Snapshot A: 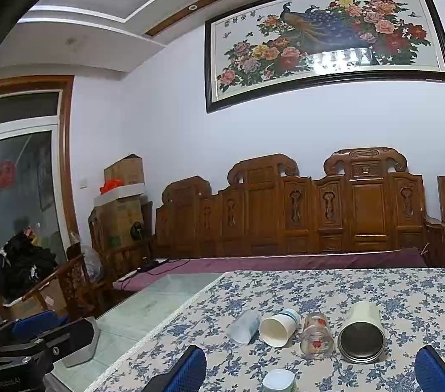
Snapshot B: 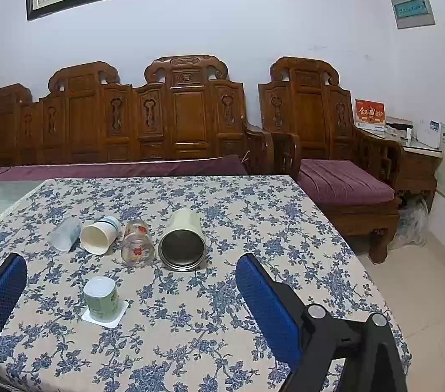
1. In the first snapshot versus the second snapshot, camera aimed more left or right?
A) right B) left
B)
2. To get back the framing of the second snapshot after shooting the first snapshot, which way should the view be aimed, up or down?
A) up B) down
B)
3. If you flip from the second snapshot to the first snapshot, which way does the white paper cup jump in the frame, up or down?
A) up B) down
B)
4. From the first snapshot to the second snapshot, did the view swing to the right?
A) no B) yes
B)
